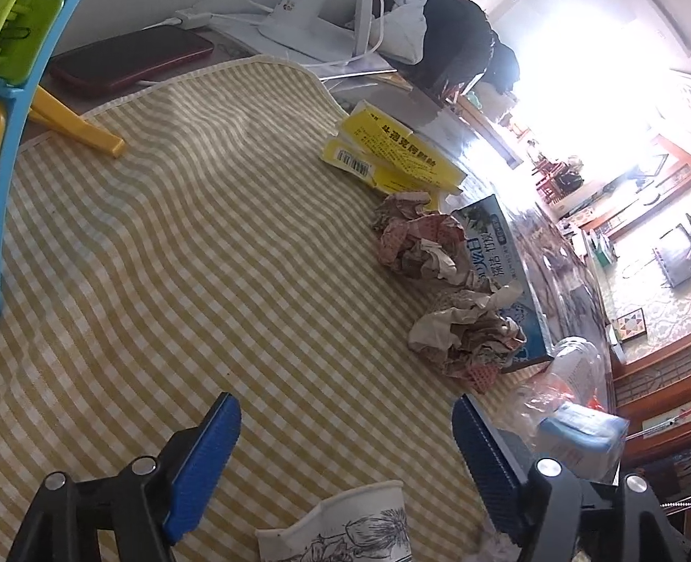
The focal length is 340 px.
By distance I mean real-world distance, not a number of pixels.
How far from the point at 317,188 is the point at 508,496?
0.22 m

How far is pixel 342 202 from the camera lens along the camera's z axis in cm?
24.5

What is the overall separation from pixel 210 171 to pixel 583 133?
5.44 metres

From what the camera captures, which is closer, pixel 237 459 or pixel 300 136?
pixel 237 459

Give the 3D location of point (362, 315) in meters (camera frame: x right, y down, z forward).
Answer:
(0.010, 0.020, 0.201)

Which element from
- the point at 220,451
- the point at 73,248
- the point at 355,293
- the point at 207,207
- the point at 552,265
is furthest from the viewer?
the point at 552,265

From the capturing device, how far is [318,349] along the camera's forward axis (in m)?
0.17

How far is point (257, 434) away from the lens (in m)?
0.13

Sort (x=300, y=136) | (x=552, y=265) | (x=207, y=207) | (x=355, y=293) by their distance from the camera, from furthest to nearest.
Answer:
(x=552, y=265) > (x=300, y=136) > (x=355, y=293) > (x=207, y=207)

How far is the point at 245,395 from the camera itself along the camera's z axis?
13.9 cm

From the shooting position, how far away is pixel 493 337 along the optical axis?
18.0cm

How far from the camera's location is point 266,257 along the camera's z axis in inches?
7.19

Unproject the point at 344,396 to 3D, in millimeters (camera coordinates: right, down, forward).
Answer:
(-1, 59, 166)

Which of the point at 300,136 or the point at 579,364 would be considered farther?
the point at 300,136

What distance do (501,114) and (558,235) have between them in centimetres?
285.9

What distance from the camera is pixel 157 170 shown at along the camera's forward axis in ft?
0.54

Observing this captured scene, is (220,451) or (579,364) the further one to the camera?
(579,364)

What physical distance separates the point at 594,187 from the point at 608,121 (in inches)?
42.44

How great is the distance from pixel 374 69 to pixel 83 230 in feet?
1.58

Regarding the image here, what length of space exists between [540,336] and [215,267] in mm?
217

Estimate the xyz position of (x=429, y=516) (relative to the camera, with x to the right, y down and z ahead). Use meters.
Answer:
(0.048, 0.131, 0.152)

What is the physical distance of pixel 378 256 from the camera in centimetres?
23.0

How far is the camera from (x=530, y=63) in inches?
102.06
